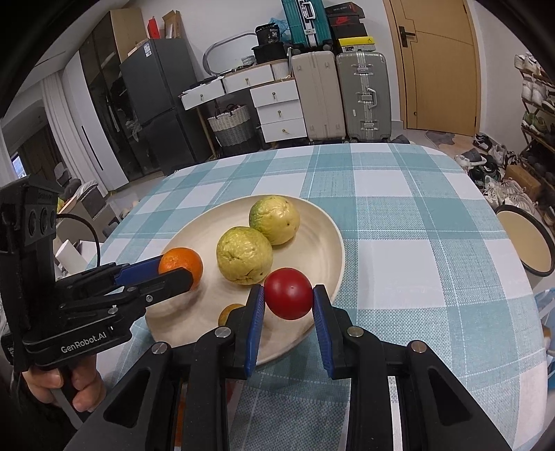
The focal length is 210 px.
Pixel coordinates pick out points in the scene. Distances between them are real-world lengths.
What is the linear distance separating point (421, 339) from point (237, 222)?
0.745 feet

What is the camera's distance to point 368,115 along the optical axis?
1233mm

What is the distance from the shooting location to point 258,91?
128.0 centimetres

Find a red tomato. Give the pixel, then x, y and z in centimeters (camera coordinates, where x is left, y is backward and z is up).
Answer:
[288, 293], at (0.0, -11.2, -2.9)

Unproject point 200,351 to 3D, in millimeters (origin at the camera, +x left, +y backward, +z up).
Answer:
(32, -65, -41)

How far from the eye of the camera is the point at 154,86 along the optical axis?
4.048ft

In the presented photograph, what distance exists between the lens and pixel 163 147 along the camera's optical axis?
5.696ft

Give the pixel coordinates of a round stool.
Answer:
[523,243]

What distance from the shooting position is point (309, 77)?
1.149m

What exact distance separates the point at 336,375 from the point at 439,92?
2.324 metres

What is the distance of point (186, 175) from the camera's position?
46.4 centimetres

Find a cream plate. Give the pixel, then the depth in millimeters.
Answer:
(322,243), 197 millimeters

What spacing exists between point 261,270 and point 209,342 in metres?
0.097

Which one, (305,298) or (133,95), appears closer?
(305,298)

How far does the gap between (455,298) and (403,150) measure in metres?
0.302

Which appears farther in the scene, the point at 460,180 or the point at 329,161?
the point at 329,161

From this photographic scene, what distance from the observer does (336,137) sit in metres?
1.463

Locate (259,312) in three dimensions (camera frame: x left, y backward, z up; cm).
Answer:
(1.4, -10.2, -3.6)

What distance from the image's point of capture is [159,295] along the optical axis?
4.89 inches

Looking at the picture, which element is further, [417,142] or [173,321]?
[417,142]
